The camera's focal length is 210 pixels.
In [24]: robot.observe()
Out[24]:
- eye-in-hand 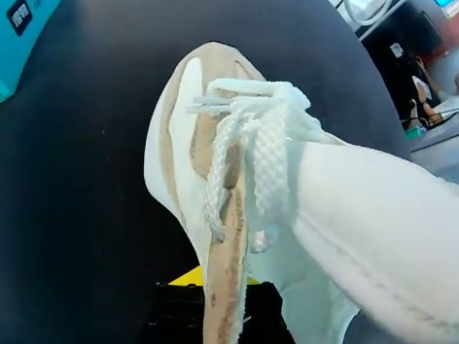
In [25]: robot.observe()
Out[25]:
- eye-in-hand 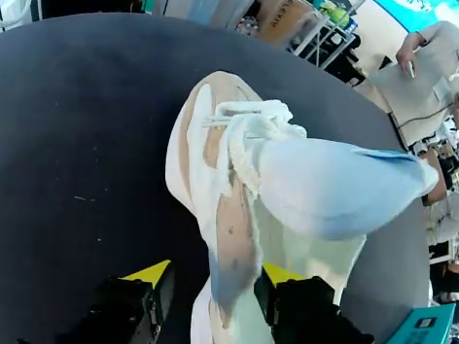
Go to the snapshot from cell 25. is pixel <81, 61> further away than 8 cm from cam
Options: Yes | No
Yes
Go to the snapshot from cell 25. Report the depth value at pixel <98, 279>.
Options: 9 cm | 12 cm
12 cm
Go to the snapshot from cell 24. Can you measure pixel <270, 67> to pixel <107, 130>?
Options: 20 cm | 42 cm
20 cm
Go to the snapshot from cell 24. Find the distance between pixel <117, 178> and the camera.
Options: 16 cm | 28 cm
16 cm
